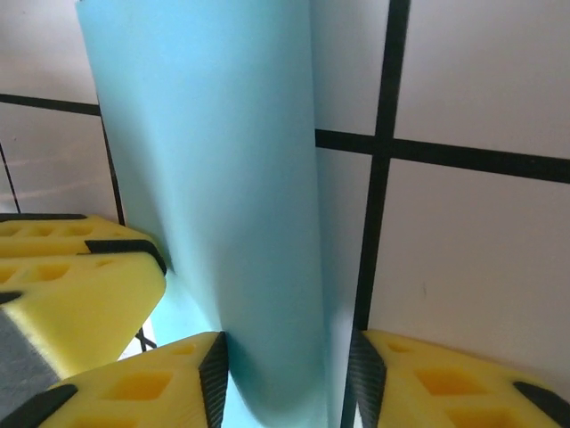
Give me the depth of the surface at (x=445, y=272). (in centimeters) Round it. Return JSON. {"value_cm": 7}
Tell me the distance from the viewpoint to the surface at (x=317, y=325). (in centimeters) Round it. Return JSON. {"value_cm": 10}
How far does the surface at (x=189, y=119) lie from the point of view of this shot, in centimeters? Round it. Return JSON. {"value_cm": 9}
